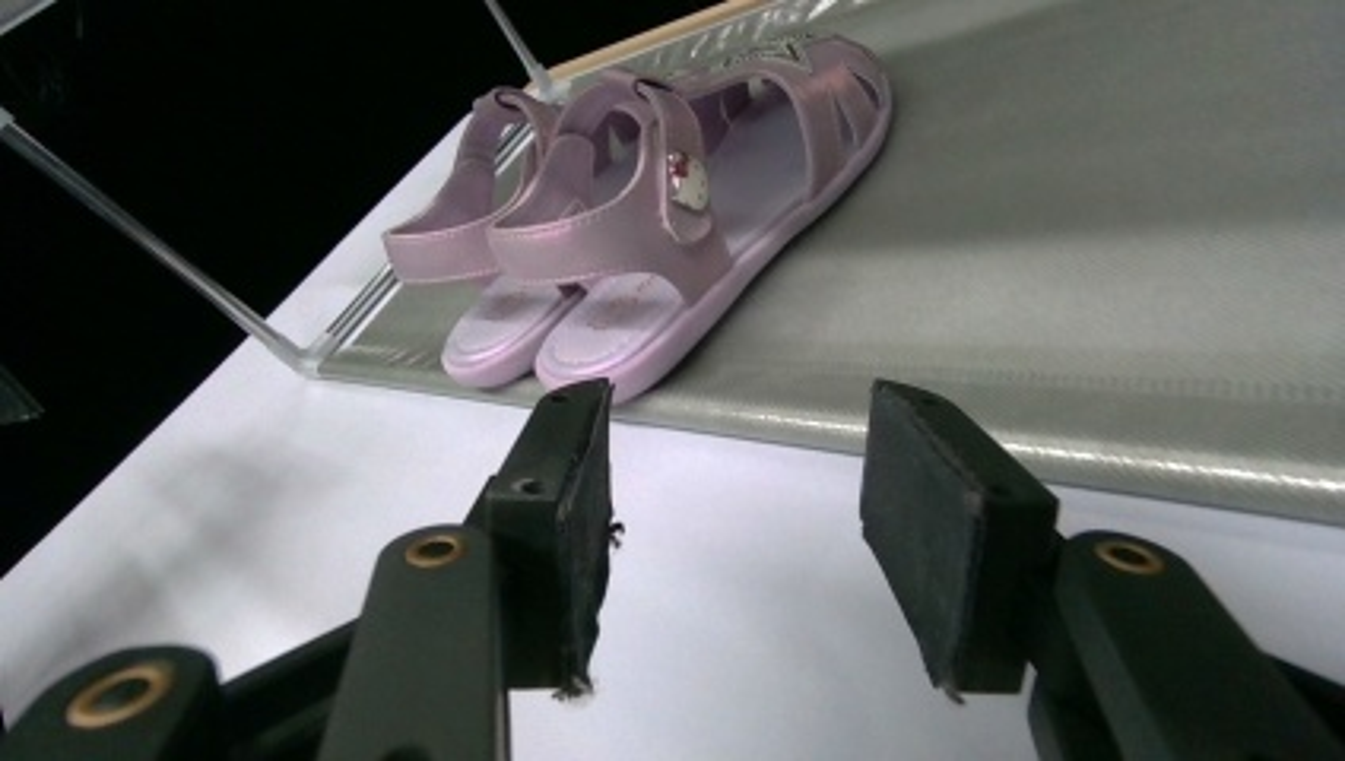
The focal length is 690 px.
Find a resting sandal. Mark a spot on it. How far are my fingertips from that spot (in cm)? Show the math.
Where the fingertips would meet: pixel (726, 420), depth ≈ 11.2 cm
Resting sandal: pixel (661, 223), depth ≈ 18.4 cm
Ahead = object depth − fingertip depth = 18.4 − 11.2 = 7.2 cm
Right of the fingertips ≈ -1.2 cm
Down from the fingertips ≈ -4.8 cm
Total distance = √(ahead² + right² + down²) = √(7.2² + (-1.2)² + (-4.8)²) = 8.7 cm
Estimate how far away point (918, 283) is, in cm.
18.7
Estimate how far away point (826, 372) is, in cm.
18.2
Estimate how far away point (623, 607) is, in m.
0.171
